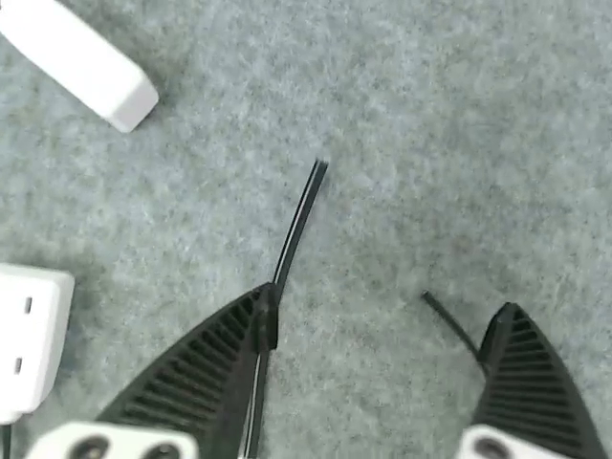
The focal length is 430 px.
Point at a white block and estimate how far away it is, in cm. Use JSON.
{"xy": [81, 62], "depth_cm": 14.4}
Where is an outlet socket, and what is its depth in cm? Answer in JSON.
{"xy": [24, 335], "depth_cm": 15.5}
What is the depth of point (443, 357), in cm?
20.0
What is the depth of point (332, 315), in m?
0.190
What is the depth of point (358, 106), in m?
0.192
